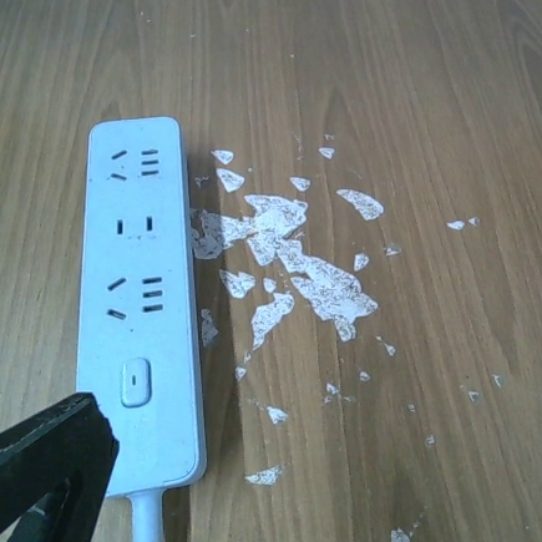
* **the strip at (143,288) sideways distance from gripper:** left 8.2cm
* **TCP approach distance the strip:** 10.4cm
